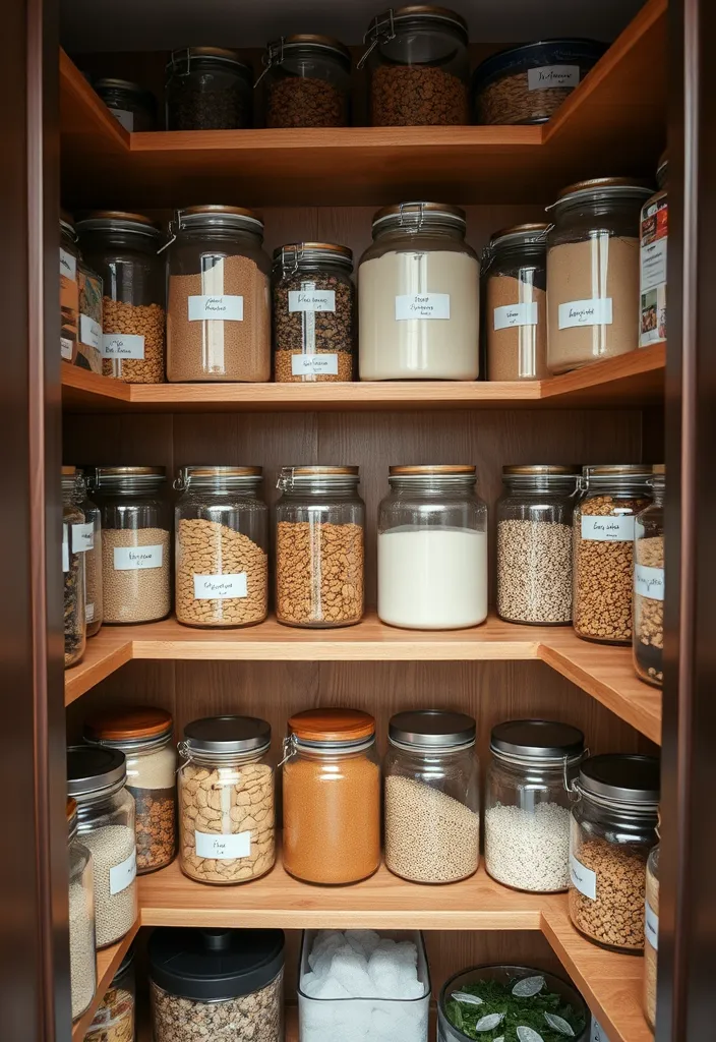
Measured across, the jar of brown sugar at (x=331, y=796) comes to 0.10 m.
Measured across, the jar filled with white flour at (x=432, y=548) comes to 0.12 m.
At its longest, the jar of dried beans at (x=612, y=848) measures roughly 0.19 m.
